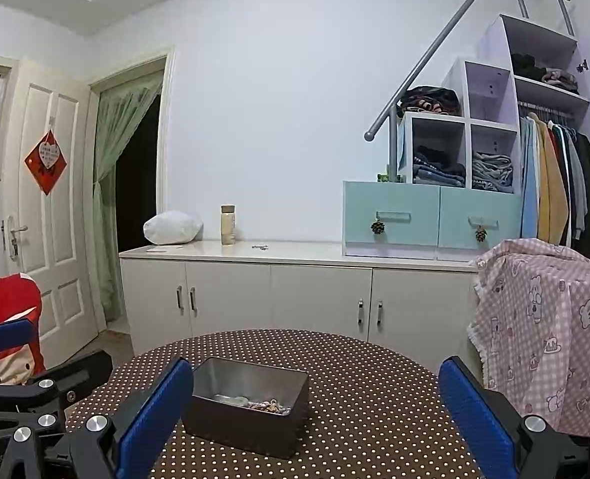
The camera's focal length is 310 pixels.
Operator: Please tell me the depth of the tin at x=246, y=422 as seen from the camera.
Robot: 0.9 ft.
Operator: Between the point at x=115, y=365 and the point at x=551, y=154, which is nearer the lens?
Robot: The point at x=551, y=154.
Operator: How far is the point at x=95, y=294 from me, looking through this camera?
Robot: 6.7 ft.
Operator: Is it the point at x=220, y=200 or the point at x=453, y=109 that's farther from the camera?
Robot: The point at x=220, y=200.
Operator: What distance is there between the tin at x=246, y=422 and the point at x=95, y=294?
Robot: 7.7 ft.
